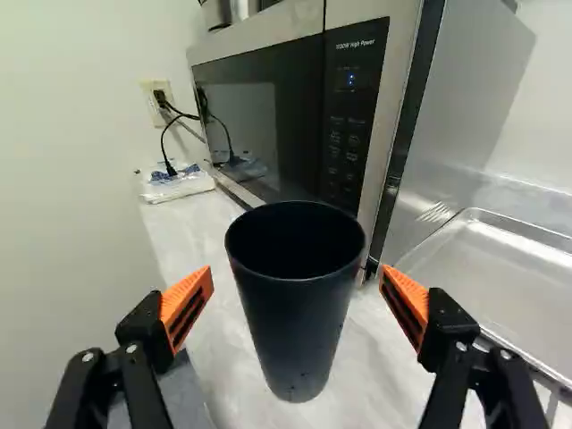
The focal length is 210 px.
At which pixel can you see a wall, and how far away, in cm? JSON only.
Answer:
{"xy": [72, 160], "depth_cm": 52.9}

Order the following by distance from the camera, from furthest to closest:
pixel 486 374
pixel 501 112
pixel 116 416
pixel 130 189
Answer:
pixel 116 416
pixel 130 189
pixel 501 112
pixel 486 374

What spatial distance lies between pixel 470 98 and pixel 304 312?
286mm

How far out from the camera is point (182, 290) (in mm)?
142

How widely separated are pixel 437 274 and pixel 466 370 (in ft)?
0.882

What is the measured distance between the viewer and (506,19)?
0.205 meters

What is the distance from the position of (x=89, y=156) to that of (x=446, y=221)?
851 mm

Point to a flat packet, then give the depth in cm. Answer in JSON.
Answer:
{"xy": [179, 184], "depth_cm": 57.0}

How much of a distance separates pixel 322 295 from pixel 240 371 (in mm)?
173

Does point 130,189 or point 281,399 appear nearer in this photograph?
point 281,399

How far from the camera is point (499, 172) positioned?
44.0 cm

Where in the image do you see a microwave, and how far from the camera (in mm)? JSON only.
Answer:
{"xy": [277, 116], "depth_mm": 279}

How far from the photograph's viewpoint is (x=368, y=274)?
26.7cm

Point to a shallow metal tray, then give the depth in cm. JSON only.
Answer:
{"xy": [514, 277], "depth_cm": 32.1}

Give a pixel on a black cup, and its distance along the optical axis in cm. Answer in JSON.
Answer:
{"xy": [296, 331], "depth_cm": 12.4}

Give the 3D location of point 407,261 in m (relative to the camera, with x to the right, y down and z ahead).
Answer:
(0.172, 0.057, 0.325)

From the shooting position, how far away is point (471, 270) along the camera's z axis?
33.5 centimetres

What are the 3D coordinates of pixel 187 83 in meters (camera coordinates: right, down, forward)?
(-0.305, -0.401, 0.602)

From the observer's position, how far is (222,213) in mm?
495

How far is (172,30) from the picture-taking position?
535 mm

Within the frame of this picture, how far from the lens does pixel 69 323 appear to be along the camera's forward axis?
0.691 meters

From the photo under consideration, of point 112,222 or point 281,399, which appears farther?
point 112,222
